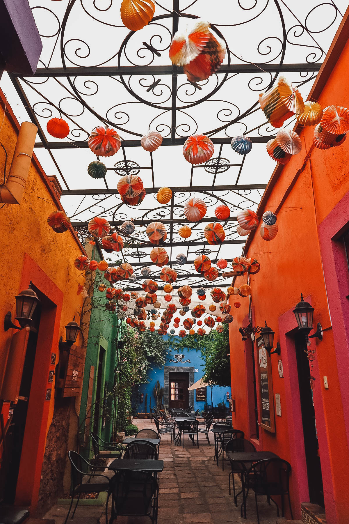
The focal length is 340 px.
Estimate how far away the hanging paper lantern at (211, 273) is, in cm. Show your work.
Endpoints: (205, 278), (217, 269)
Actual size ≈ 26.2 cm
Size in pixels = √((217 - 205)² + (278 - 269)²) = 15 px
Depth = focal length · actual size / size in pixels = 340 · 26.2 / 15 = 593.9 cm
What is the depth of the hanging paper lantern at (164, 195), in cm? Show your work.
Endpoints: (164, 187), (164, 204)
Actual size ≈ 21.3 cm
Size in pixels = 204 - 187 = 17 px
Depth = focal length · actual size / size in pixels = 340 · 21.3 / 17 = 426.0 cm
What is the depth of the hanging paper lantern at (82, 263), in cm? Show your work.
Endpoints: (82, 254), (82, 270)
Actual size ≈ 23.9 cm
Size in pixels = 270 - 254 = 16 px
Depth = focal length · actual size / size in pixels = 340 · 23.9 / 16 = 507.9 cm
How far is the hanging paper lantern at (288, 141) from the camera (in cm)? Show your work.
Endpoints: (288, 129), (288, 154)
Actual size ≈ 20.4 cm
Size in pixels = 154 - 129 = 25 px
Depth = focal length · actual size / size in pixels = 340 · 20.4 / 25 = 277.4 cm
